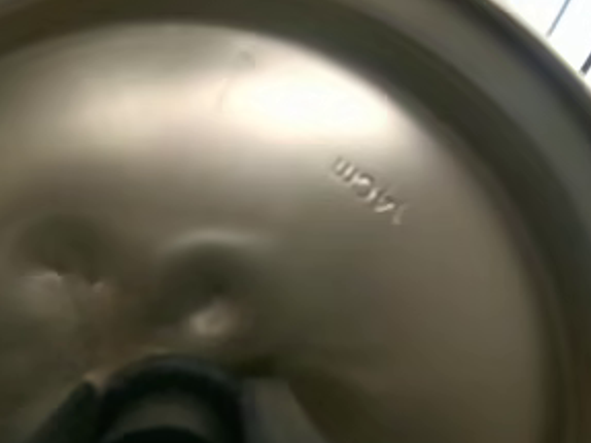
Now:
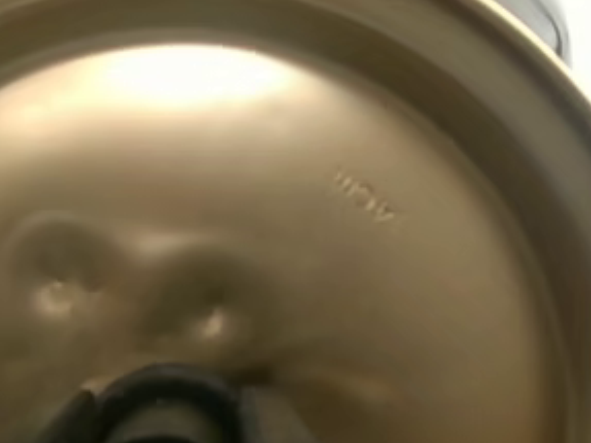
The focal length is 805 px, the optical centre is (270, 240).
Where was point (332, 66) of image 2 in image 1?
moved
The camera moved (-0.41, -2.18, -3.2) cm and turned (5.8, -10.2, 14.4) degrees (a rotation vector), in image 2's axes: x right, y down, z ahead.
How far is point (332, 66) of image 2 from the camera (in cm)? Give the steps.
Same point in image 1: it moved, so can't triangulate
Depth by eye ≈ 13.9 cm
